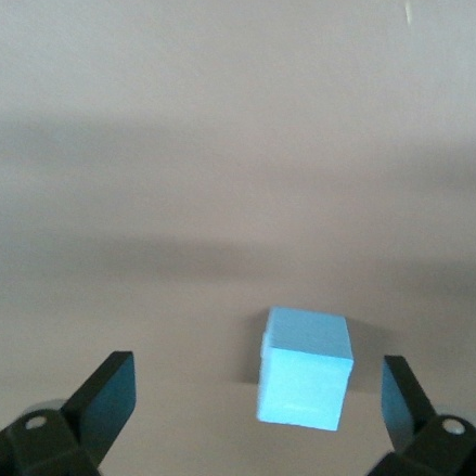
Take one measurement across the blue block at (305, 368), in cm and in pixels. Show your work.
True span ≈ 7.7 cm
Opposite edges: (298, 425), (313, 311)
Span in pixels = √((313 − 298)² + (425 − 311)²) = 115 px
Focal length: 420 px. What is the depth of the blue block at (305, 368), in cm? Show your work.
Distance from the camera = focal length × true span / span in pixels = 420 × 7.7 / 115 = 28.1 cm
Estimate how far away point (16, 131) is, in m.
0.28
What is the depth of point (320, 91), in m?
0.27
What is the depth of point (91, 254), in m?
0.30
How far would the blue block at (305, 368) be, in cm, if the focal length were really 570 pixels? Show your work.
Distance from the camera = focal length × true span / span in pixels = 570 × 7.7 / 115 = 38.2 cm
